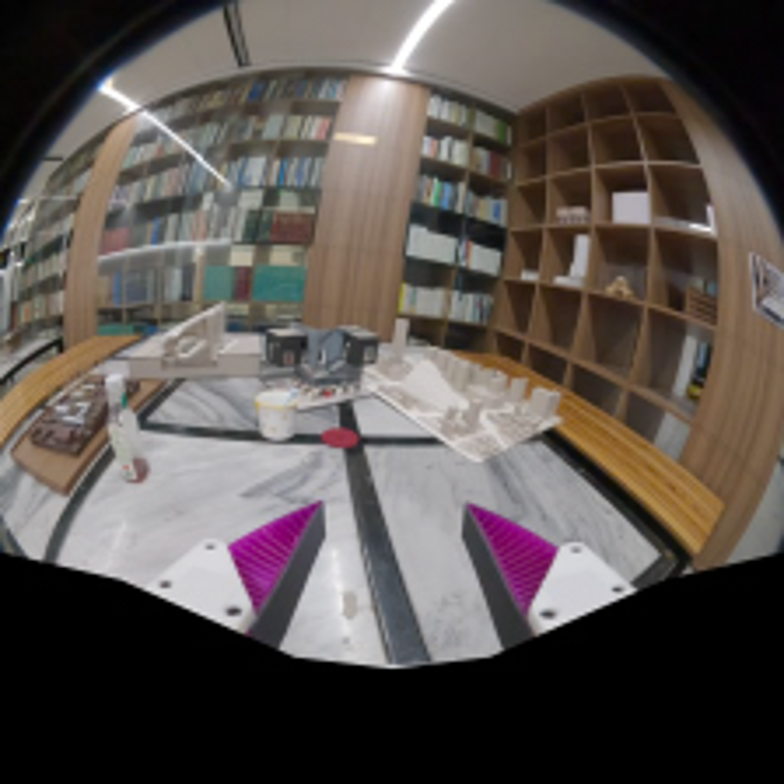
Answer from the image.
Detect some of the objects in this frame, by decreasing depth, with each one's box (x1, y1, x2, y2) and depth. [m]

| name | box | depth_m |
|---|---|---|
| white architectural model | [126, 304, 262, 378] | 0.919 |
| white architectural model | [368, 318, 560, 462] | 0.827 |
| red round coaster | [322, 427, 360, 448] | 0.714 |
| white paper cup | [256, 392, 298, 441] | 0.629 |

